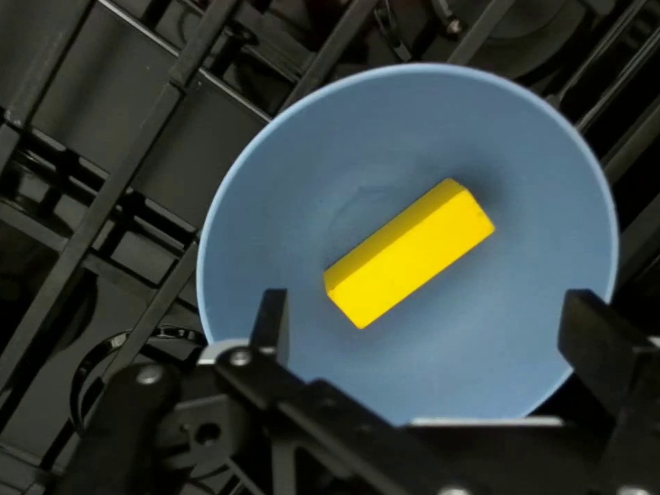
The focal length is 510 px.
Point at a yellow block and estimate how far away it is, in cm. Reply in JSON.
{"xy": [440, 227], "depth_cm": 23.5}
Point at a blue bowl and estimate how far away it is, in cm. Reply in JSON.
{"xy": [406, 126], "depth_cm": 21.9}
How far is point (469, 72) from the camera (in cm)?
17.5
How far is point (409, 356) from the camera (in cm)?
26.6
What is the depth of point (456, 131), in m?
0.219
